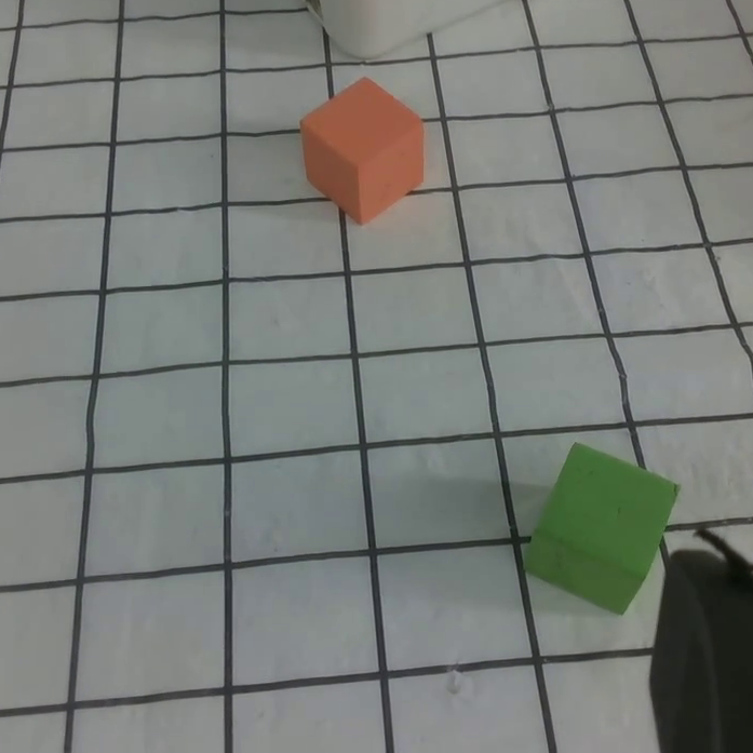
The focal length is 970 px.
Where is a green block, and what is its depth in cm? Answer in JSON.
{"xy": [602, 526], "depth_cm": 29.0}
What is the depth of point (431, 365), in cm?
36.2
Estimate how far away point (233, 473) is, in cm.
33.9
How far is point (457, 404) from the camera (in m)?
0.353
